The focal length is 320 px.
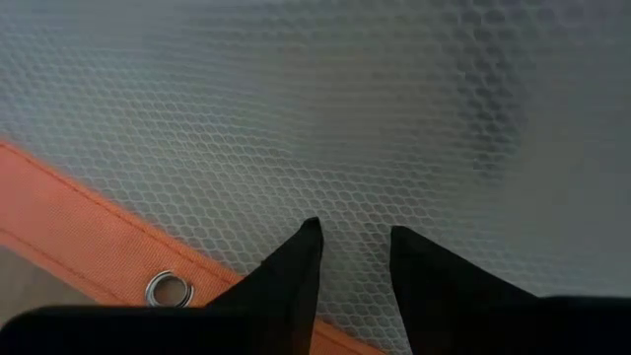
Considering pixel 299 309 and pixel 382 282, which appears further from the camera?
pixel 382 282

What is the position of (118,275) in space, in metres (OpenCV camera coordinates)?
(-0.072, 0.035, 0.115)

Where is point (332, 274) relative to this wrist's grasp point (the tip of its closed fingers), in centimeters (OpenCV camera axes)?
(-0.5, 1.5, 0.6)

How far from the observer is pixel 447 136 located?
0.123 meters

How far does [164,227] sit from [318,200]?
5.9 centimetres

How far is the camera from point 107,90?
12.1cm

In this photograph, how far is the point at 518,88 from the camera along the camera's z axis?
0.122 metres

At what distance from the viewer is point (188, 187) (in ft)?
0.399

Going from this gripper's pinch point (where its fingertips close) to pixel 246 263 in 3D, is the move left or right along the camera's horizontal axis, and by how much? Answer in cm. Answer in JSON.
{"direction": "left", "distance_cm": 3.6}

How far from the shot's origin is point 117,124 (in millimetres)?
123

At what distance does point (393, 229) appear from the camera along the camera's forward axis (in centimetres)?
9.7

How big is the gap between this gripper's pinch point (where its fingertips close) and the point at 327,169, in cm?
2.7

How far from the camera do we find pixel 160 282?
115mm

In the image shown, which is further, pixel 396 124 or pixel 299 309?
pixel 396 124

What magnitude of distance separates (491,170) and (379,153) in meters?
0.044

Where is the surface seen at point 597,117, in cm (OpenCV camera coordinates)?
(10.7, -2.4, 12.1)

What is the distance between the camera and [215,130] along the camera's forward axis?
4.88 inches

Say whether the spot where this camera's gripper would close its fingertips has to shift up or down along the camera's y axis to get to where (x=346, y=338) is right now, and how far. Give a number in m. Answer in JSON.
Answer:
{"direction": "down", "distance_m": 0.037}

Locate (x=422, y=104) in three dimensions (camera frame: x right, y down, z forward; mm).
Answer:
(40, -30, 123)

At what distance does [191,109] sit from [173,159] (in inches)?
0.81

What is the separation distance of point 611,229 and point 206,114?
0.159m

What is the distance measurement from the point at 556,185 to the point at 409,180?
0.184 feet

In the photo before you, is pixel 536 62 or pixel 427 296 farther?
pixel 536 62

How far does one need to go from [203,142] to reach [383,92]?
0.072m

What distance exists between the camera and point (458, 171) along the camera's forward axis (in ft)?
0.401
